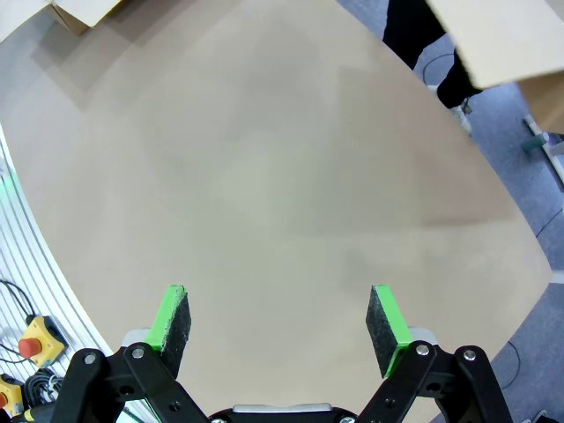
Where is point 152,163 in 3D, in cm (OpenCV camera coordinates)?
(-17.3, -7.2, 39.4)

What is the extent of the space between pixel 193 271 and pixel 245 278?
0.219 ft

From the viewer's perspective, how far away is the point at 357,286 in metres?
0.389

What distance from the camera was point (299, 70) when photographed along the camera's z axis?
0.415m

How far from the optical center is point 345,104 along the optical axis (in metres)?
0.416

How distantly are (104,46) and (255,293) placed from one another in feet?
1.541

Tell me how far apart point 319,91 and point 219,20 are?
0.199m

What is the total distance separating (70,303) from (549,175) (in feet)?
6.852

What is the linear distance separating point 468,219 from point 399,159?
5.24 inches

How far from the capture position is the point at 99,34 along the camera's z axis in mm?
432

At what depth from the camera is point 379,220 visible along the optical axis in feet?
1.307

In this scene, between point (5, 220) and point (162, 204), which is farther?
point (5, 220)

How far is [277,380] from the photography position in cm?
37.6

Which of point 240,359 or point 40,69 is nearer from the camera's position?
point 240,359

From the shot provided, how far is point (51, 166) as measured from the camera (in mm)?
407

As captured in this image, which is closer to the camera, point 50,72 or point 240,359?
point 240,359

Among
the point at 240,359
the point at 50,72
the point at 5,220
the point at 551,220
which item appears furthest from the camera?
the point at 551,220

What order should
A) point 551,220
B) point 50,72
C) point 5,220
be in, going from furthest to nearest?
point 551,220, point 5,220, point 50,72

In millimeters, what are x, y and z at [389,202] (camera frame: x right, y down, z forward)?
(139, -20, 401)

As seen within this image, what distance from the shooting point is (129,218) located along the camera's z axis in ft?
1.295

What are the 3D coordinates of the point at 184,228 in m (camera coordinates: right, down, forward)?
(-0.125, 0.014, 0.394)

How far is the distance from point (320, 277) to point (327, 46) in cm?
32.6

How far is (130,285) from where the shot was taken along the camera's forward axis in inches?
15.14
